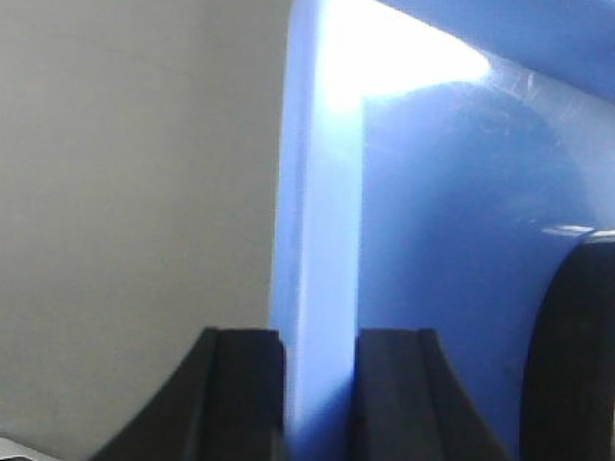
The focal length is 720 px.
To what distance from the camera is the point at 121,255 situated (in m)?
1.226

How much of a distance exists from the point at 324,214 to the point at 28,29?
1113 mm

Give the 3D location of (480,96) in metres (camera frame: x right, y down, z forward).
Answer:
(0.043, -0.033, 0.175)

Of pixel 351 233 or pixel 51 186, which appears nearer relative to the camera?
pixel 351 233

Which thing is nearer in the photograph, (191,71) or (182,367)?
(182,367)

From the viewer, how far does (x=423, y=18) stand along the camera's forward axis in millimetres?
169

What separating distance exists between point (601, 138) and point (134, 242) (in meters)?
1.084

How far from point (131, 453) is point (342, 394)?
0.133 ft

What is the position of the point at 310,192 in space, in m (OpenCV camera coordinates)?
(0.000, -0.005, 0.096)

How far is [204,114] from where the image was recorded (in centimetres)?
131.3

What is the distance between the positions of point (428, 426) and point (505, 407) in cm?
13.2

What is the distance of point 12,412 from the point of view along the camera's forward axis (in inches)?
45.64

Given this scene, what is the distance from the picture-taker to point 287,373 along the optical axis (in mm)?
105

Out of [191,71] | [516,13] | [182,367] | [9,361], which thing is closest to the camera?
[182,367]

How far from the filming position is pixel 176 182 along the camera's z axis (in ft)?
4.237

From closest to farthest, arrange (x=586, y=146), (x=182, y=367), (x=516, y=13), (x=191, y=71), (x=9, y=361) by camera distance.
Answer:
1. (x=182, y=367)
2. (x=516, y=13)
3. (x=586, y=146)
4. (x=9, y=361)
5. (x=191, y=71)

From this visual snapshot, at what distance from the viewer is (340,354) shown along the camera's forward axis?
11.4cm

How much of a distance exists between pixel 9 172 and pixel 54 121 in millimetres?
101

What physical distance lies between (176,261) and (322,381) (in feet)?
4.093

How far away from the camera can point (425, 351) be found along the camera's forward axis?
106 mm

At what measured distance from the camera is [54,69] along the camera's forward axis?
3.606 ft

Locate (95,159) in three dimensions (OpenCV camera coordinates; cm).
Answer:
(-33.3, -11.3, 113.4)
